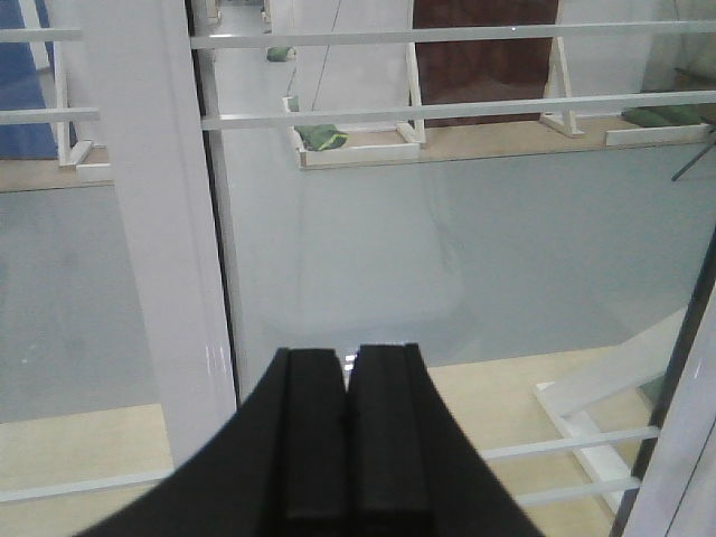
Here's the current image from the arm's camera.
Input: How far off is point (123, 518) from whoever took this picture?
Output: 9.2 cm or so.
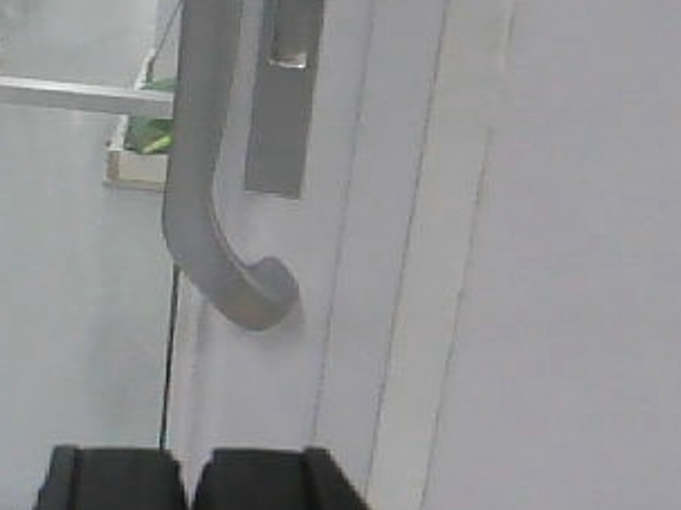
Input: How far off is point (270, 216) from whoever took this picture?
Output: 52.0 cm or so.
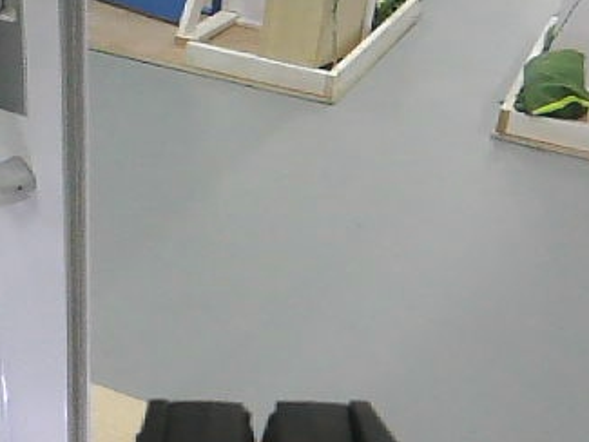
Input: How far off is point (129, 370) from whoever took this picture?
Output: 157.9 cm or so.
